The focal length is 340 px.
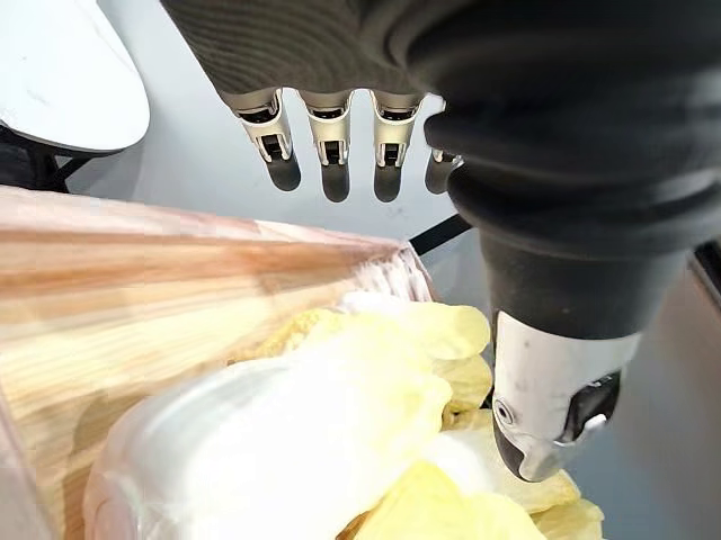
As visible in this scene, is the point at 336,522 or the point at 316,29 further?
the point at 336,522

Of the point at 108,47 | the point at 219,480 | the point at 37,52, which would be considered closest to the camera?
the point at 219,480

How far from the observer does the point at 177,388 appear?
123mm

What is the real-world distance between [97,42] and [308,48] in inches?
39.25

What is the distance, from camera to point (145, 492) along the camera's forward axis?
99 mm

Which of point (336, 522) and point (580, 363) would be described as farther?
point (336, 522)

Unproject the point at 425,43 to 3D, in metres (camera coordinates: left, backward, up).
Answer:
(-0.010, -0.061, 0.042)

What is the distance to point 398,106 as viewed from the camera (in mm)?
136

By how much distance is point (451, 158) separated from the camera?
0.14m

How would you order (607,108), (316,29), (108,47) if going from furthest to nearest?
(108,47)
(316,29)
(607,108)

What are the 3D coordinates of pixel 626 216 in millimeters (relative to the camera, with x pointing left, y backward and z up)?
(-43, -57, 10)

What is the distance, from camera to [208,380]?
12.8cm

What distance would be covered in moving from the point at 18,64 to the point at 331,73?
2.319ft

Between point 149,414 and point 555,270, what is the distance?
0.423 ft

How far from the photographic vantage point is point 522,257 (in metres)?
0.07

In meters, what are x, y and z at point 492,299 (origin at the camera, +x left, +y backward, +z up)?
(-0.031, -0.085, -0.005)

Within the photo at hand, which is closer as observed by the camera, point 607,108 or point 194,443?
point 607,108

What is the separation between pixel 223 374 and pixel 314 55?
11.4cm

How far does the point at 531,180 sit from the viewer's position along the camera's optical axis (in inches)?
2.37

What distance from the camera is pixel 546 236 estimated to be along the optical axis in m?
0.06

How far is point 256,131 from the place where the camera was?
13.0 centimetres

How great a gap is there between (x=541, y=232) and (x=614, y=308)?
0.02 metres

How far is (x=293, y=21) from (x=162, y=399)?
0.398 ft
